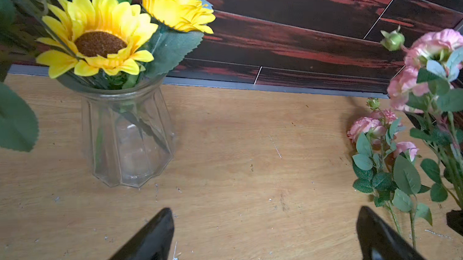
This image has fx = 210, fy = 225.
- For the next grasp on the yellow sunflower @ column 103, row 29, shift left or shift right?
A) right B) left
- B
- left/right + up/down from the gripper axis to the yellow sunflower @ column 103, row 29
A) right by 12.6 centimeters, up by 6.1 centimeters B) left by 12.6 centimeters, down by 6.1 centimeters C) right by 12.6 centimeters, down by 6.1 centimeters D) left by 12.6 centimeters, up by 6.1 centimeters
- D
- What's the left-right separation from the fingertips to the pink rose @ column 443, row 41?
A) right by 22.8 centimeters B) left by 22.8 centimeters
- A
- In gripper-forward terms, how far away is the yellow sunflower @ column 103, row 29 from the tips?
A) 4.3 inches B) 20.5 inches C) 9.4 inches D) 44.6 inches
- A
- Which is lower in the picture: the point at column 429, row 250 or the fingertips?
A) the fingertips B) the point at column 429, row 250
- B
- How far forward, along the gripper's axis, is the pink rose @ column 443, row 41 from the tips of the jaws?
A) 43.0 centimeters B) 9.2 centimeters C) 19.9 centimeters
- C
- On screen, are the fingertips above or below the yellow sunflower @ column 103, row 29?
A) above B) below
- B
